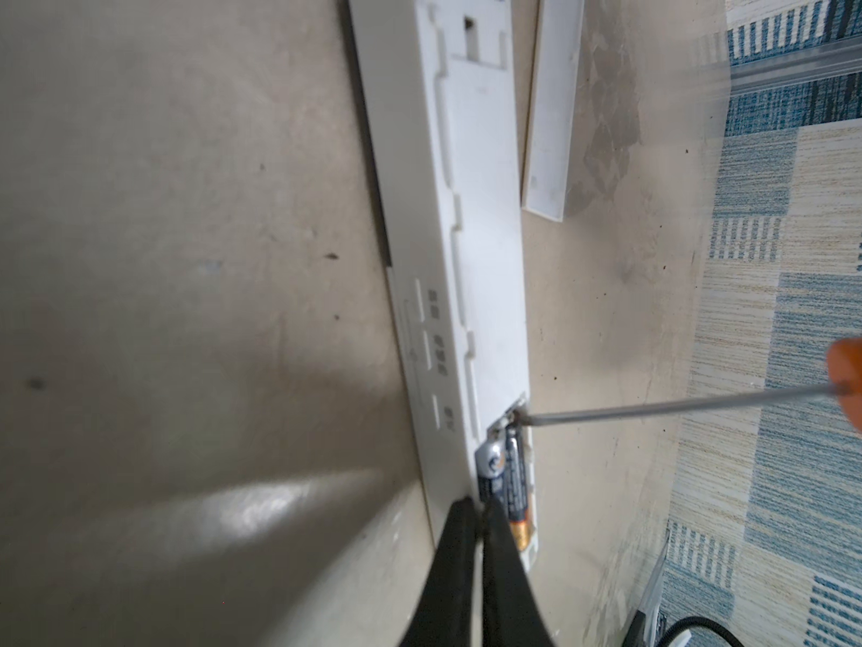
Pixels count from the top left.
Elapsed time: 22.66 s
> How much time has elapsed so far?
22.66 seconds
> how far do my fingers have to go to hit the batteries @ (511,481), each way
right by 10 mm, up by 7 mm, forward by 5 mm
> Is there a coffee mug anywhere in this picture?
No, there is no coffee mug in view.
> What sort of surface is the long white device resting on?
It is resting on a smooth, slightly shiny beige surface with a few dark specks.
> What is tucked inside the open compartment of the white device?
Batteries are sitting inside the open compartment.
